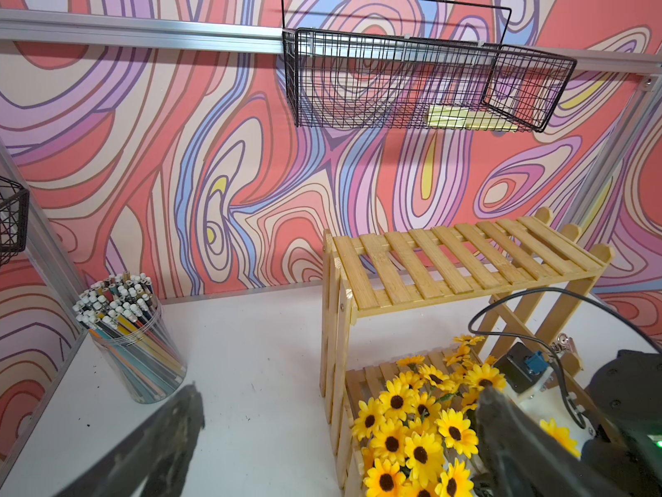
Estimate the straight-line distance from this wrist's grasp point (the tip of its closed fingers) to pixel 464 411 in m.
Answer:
0.24

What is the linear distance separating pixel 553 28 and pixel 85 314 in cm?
86.0

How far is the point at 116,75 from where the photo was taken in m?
0.41

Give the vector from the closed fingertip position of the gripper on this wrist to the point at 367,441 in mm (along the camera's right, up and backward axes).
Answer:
(34, -122, -170)

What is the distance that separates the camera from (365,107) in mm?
508

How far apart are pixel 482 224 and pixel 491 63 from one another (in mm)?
328

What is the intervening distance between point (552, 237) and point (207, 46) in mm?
512

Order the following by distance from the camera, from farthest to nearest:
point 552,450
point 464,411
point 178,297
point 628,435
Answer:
point 178,297
point 464,411
point 628,435
point 552,450

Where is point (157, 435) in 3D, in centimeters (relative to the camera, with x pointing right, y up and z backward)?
(-4.8, -4.8, -7.7)

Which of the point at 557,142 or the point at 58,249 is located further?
the point at 557,142

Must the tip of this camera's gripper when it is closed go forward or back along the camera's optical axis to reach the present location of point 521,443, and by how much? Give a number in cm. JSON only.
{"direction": "back", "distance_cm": 2.6}

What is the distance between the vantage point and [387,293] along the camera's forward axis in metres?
0.25

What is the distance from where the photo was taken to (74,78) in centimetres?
40.0

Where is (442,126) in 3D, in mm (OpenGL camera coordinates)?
(149, 152, -367)

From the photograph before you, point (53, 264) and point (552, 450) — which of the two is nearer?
point (552, 450)

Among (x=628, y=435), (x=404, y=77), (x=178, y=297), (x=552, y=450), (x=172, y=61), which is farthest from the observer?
(x=178, y=297)

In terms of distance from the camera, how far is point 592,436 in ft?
0.83

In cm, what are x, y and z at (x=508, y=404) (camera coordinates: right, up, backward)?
(5.2, -4.3, -8.2)

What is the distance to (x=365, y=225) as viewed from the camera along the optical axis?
2.151 ft

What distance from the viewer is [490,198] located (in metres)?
0.69

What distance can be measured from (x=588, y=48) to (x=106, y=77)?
2.814 ft

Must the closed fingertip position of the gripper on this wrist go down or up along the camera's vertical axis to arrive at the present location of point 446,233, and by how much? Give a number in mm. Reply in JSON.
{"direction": "up", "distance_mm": 66}

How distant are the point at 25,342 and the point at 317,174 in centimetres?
56.1

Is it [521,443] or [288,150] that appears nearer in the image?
[521,443]

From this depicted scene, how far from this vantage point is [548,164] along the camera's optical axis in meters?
0.67

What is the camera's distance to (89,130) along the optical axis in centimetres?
43.6

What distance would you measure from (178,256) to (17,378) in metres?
0.28
